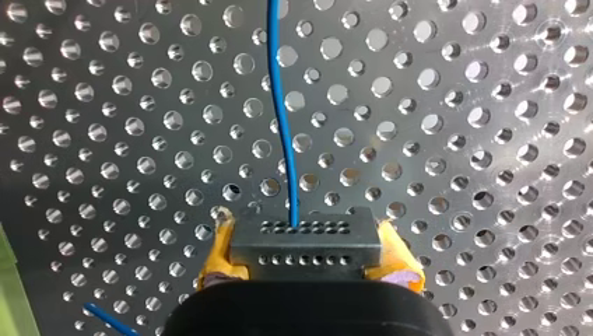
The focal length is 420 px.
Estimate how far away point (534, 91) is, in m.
0.183
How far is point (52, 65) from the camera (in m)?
0.202
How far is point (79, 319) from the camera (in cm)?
25.1
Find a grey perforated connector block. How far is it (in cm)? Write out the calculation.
Position in the image: (323, 249)
Endpoints: (230, 252), (380, 242)
Span in pixels = √((380 - 230)² + (252 - 242)²) = 150 px
Real span ≈ 4.0 cm
Distance = focal length × real span / span in pixels = 420 × 4.0 / 150 = 11.2 cm
